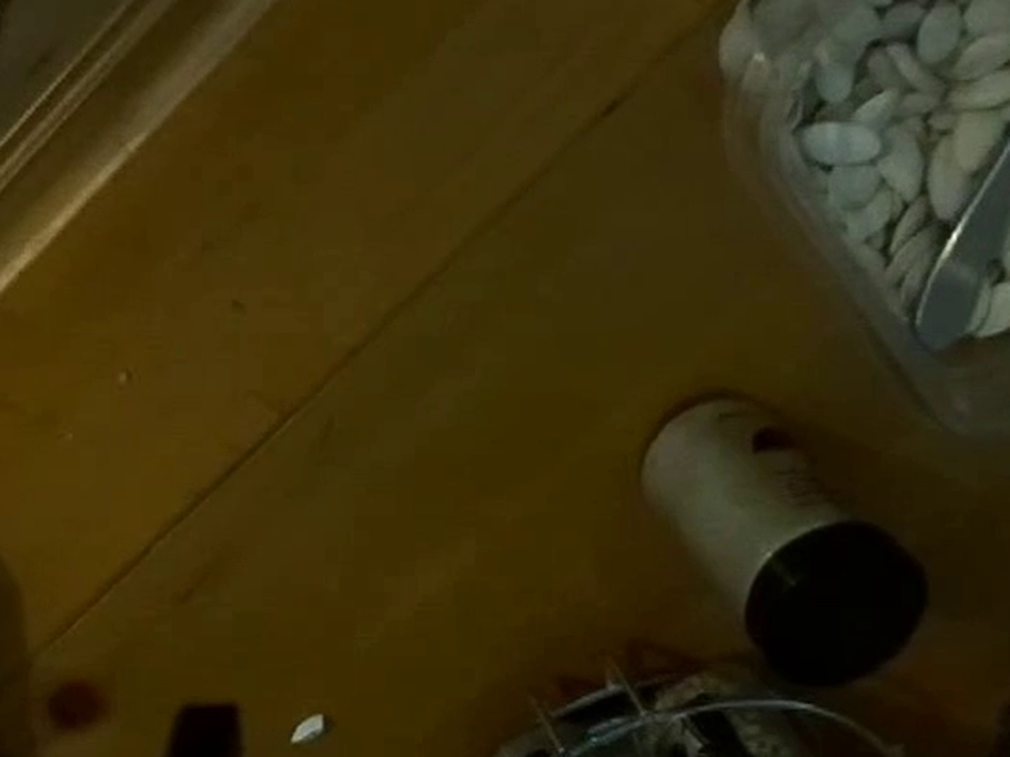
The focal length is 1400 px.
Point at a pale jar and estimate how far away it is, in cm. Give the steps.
Pixel: (733, 489)
Opposite edges: (679, 409), (883, 665)
Span in pixels = √((883 − 679)² + (665 − 409)²) = 327 px
True span ≈ 9.6 cm
Depth = focal length × true span / span in pixels = 1400 × 9.6 / 327 = 41.1 cm
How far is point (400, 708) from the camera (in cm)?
46.6
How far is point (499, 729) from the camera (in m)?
0.48
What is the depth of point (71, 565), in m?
0.40
